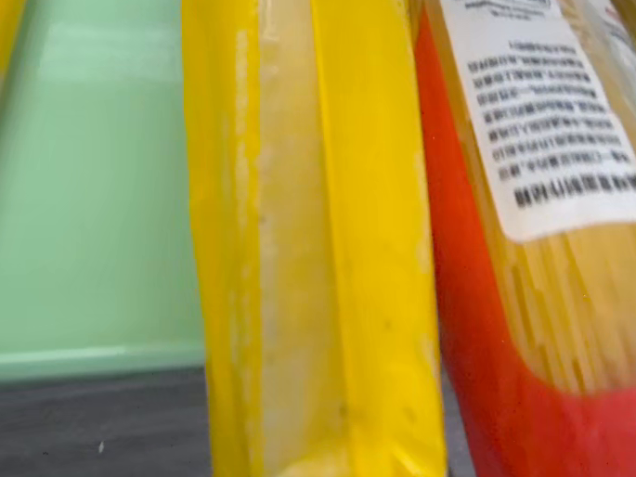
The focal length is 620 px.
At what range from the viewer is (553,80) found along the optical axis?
0.422ft

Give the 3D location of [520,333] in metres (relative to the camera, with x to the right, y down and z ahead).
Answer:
(0.035, 0.014, 0.110)

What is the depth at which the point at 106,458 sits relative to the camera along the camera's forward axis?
0.814 ft

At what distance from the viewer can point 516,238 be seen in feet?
0.38

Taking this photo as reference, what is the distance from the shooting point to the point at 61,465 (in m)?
0.24

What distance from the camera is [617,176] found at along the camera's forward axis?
0.12 metres

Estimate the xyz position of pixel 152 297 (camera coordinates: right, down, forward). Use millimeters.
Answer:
(-36, 11, 144)

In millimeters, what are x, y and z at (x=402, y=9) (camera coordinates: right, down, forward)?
(19, -47, 128)

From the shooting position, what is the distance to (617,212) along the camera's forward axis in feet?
0.38

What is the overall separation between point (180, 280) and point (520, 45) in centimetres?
9.1

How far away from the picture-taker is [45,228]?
0.482 ft

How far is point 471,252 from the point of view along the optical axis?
0.380 ft

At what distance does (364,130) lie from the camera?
0.10m
